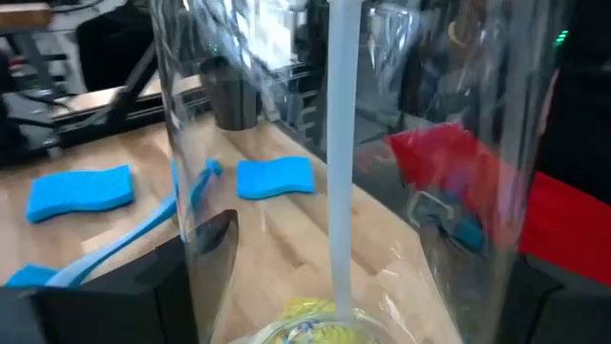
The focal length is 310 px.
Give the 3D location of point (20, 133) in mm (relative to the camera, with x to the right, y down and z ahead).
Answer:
(-391, -56, 417)

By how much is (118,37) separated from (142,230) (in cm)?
176.7

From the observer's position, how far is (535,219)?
397 mm

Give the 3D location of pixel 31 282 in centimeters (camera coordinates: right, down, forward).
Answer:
(-22.9, 8.9, 25.4)

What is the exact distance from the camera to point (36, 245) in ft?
1.051

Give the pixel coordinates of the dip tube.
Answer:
(340,143)

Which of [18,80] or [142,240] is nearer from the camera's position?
[142,240]

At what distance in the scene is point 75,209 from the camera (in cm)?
35.4

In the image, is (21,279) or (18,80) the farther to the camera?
(18,80)

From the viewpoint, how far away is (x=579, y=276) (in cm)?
6.5

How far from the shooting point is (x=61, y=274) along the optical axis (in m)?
0.265

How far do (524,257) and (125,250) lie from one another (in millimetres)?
352

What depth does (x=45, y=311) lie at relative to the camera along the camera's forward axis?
0.036 m

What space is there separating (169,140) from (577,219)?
58.5 cm

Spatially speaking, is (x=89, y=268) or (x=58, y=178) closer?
(x=89, y=268)

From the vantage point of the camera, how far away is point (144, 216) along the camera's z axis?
0.362 meters

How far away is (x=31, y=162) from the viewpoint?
0.423m

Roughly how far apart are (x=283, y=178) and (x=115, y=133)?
0.293m
